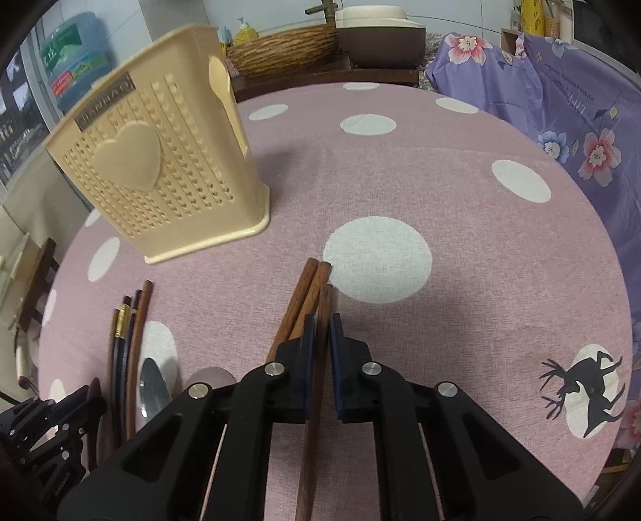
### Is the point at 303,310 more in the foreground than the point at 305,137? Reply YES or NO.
YES.

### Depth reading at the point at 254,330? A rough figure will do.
14 cm.

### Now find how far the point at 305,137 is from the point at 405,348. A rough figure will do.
25 cm.

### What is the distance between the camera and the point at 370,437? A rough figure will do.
9 cm.

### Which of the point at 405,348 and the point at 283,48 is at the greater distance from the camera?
The point at 283,48.

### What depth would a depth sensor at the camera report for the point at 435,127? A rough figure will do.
25 cm.

